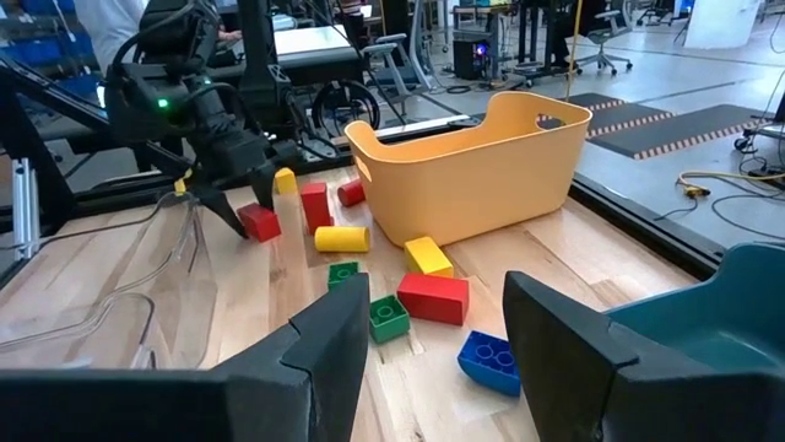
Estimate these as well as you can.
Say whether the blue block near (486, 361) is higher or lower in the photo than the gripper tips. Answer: Lower.
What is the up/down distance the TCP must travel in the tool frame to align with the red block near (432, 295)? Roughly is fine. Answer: Down 5 inches.
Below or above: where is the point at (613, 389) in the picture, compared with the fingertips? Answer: Below.
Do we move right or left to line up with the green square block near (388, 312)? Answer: Left.
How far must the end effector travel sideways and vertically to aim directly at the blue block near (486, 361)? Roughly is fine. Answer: Right 2 inches and down 6 inches.
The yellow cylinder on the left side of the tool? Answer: Yes.
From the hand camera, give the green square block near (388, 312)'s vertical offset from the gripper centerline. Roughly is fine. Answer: Down 6 inches.
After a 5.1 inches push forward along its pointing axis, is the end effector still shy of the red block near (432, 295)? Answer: Yes.
